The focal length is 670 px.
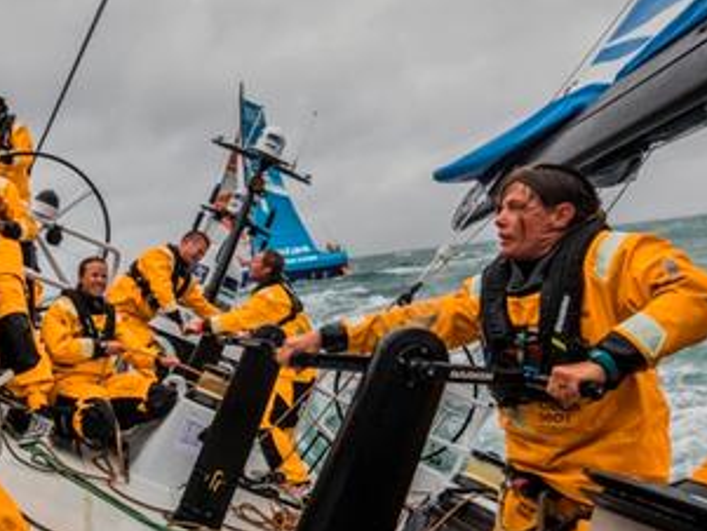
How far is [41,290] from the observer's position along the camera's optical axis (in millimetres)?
5773

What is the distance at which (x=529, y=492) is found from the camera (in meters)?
2.17

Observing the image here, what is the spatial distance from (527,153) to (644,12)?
2.41 ft

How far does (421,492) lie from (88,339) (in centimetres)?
242

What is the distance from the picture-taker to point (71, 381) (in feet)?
13.5

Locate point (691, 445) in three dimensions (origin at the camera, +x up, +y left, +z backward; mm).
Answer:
(-1620, -2887, -6536)

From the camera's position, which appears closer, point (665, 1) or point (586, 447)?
point (586, 447)

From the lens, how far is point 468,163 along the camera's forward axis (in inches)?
140

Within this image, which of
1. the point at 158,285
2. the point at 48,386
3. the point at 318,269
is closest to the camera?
the point at 48,386

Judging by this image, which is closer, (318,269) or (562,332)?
(562,332)

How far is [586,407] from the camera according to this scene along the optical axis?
202 cm

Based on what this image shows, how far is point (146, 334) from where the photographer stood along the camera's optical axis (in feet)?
18.2

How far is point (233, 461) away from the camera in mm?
2826

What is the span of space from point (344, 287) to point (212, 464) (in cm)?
1733

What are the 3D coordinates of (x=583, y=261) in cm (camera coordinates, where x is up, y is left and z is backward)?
(0, -63, -211)

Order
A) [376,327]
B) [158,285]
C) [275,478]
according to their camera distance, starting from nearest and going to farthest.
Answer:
[376,327] → [275,478] → [158,285]

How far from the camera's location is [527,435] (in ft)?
7.00

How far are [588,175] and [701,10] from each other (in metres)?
0.62

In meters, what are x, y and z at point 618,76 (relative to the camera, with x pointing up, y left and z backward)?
(0.73, -1.00, -2.95)

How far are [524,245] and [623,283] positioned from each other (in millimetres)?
317

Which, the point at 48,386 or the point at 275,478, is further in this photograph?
the point at 275,478

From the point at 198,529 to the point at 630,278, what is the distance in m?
1.86

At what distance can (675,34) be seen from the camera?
253 cm
